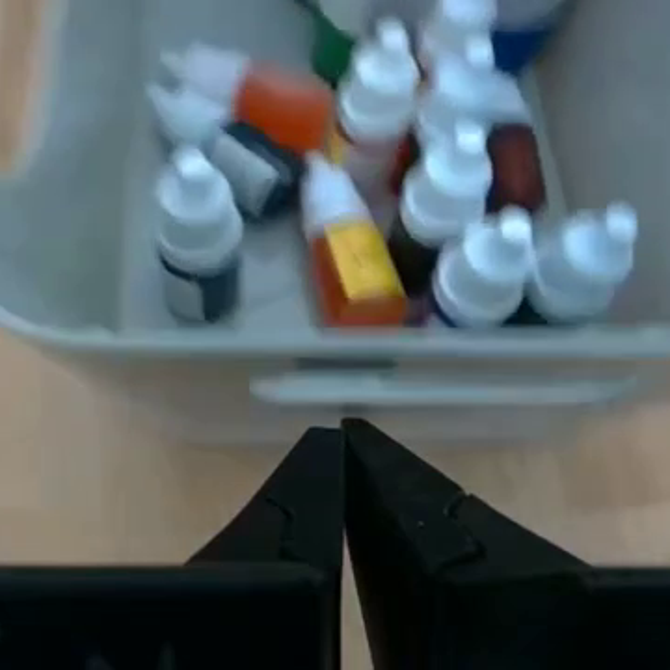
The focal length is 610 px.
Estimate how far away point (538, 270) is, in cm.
12.7
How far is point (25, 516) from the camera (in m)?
0.134
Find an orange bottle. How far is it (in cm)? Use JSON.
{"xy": [276, 99], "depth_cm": 15.8}
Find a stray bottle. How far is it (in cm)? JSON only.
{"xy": [201, 220], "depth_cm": 12.7}
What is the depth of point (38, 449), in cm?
14.0
